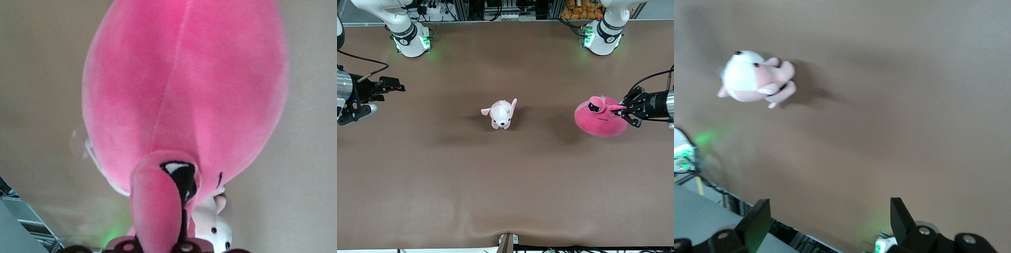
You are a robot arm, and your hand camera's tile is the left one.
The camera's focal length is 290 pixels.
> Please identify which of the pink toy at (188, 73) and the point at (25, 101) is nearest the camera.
The pink toy at (188, 73)
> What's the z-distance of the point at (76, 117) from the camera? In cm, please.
61.2 cm
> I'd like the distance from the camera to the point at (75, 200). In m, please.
0.872 m
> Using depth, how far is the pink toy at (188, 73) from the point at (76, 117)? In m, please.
0.494 m
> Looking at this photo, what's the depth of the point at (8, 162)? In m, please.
0.835 m
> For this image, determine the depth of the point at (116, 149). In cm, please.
16.3 cm
